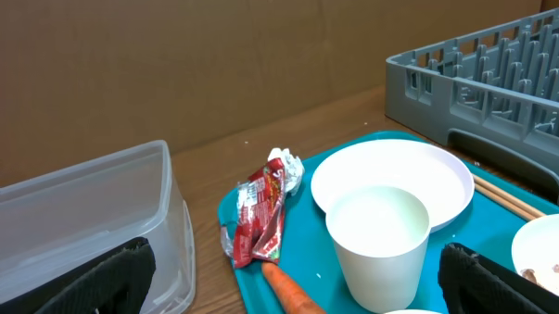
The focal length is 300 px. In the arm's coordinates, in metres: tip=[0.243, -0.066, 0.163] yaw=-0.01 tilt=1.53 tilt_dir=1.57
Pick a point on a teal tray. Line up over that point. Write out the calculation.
Teal tray: at (485, 227)
Where the gripper would land: below the picture
Error right in the picture ~ 0.164 m
Error up in the picture ~ 0.163 m
Picture right, in the arm's axes = (cos(yaw), sin(yaw)) = (cos(-0.01), sin(-0.01)) = (1.000, -0.010)
Picture up, in the arm's axes = (-sin(yaw), cos(yaw)) = (0.010, 1.000)
Move = error right * picture right + error up * picture up = 0.164 * (1.000, -0.010) + 0.163 * (0.010, 1.000) = (0.166, 0.161) m
Goal = tip + move = (0.243, -0.066) + (0.166, 0.161) = (0.409, 0.095) m
Distance to move = sqrt(0.166**2 + 0.161**2) = 0.231 m
Lined up to begin with (within 0.02 m)? 0.231 >= 0.02, so no
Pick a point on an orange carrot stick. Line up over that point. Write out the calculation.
Orange carrot stick: at (298, 295)
Where the gripper would land: below the picture
Error right in the picture ~ -0.026 m
Error up in the picture ~ 0.096 m
Picture right, in the arm's axes = (cos(yaw), sin(yaw)) = (cos(-0.01), sin(-0.01)) = (1.000, -0.010)
Picture up, in the arm's axes = (-sin(yaw), cos(yaw)) = (0.010, 1.000)
Move = error right * picture right + error up * picture up = -0.026 * (1.000, -0.010) + 0.096 * (0.010, 1.000) = (-0.025, 0.096) m
Goal = tip + move = (0.243, -0.066) + (-0.025, 0.096) = (0.218, 0.030) m
Distance to move = sqrt((-0.025)**2 + 0.096**2) = 0.099 m
Lined up to begin with (within 0.02 m)? 0.099 >= 0.02, so no
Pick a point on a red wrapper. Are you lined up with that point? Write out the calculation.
Red wrapper: at (260, 202)
Where the gripper would land: below the picture
Error right in the picture ~ -0.071 m
Error up in the picture ~ 0.225 m
Picture right, in the arm's axes = (cos(yaw), sin(yaw)) = (cos(-0.01), sin(-0.01)) = (1.000, -0.010)
Picture up, in the arm's axes = (-sin(yaw), cos(yaw)) = (0.010, 1.000)
Move = error right * picture right + error up * picture up = -0.071 * (1.000, -0.010) + 0.225 * (0.010, 1.000) = (-0.069, 0.226) m
Goal = tip + move = (0.243, -0.066) + (-0.069, 0.226) = (0.174, 0.160) m
Distance to move = sqrt((-0.069)**2 + 0.226**2) = 0.236 m
Lined up (within 0.02 m)? 0.236 >= 0.02, so no
